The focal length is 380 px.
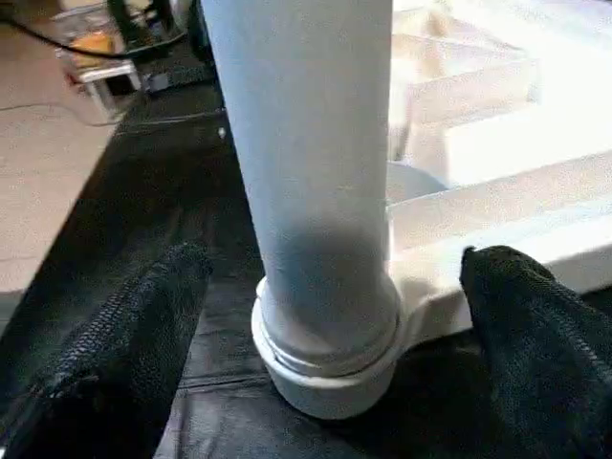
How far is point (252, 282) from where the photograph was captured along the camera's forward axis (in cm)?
22.0

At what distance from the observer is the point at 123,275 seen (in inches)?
9.23

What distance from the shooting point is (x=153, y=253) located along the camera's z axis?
0.812 feet

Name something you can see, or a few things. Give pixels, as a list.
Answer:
- rounded corner socket (330, 368)
